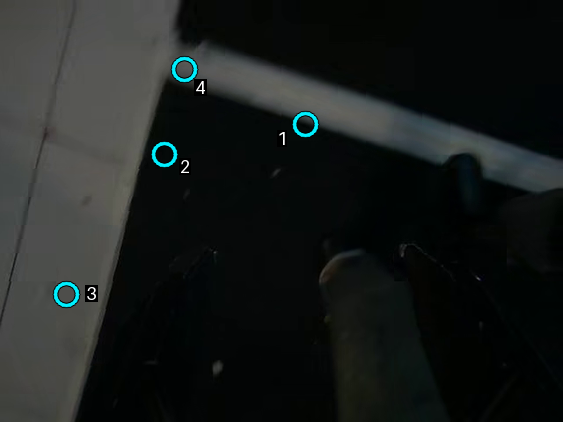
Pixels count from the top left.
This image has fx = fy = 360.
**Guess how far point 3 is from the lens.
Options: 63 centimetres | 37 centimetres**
63 centimetres

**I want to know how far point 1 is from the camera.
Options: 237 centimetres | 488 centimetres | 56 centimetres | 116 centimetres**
56 centimetres

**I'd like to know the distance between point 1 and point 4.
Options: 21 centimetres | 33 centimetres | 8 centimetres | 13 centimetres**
21 centimetres

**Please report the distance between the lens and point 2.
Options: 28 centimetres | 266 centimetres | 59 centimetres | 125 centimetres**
59 centimetres

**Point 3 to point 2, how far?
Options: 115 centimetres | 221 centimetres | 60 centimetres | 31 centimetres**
31 centimetres

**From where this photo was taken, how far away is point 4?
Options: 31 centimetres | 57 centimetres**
57 centimetres

